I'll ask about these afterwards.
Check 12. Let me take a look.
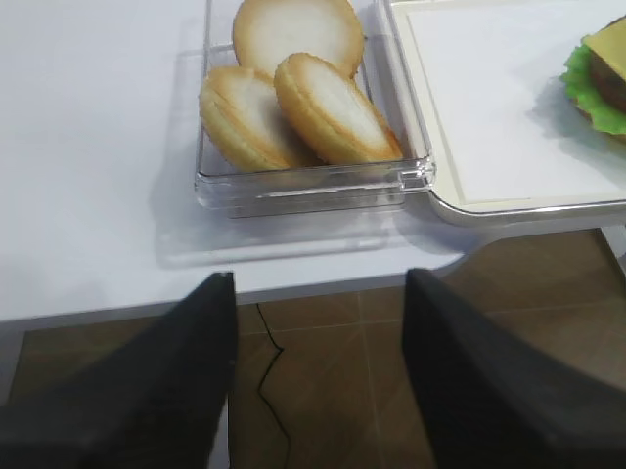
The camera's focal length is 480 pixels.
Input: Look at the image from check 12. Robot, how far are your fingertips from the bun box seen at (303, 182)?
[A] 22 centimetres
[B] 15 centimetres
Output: [B]
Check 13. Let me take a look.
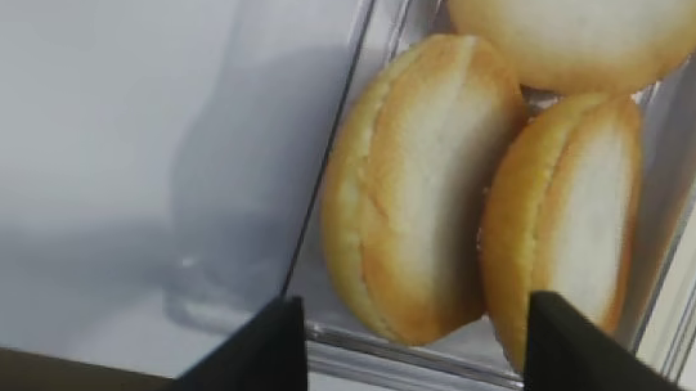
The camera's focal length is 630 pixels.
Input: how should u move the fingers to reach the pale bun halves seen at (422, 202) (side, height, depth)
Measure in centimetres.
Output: Right: 0 centimetres, up: 1 centimetre, forward: 6 centimetres
